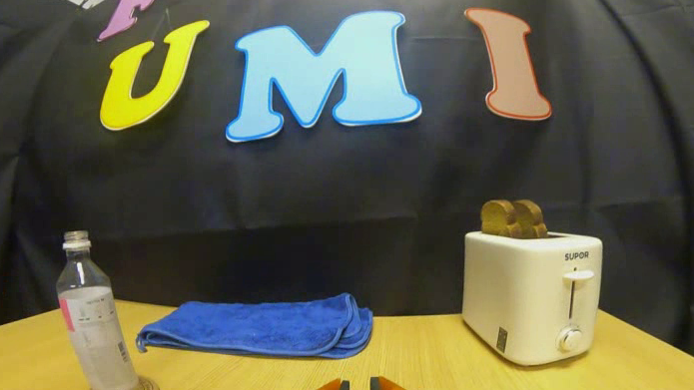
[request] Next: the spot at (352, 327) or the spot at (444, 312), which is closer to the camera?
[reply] the spot at (352, 327)
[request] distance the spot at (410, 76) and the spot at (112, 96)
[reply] about 68.3cm
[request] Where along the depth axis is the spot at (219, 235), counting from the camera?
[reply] about 55.1cm
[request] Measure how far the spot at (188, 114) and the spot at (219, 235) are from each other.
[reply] about 29.0cm
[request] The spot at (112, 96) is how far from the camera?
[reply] about 59.0cm
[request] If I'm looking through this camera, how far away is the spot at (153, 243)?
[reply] about 56.6cm
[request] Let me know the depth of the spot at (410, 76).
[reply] about 54.8cm
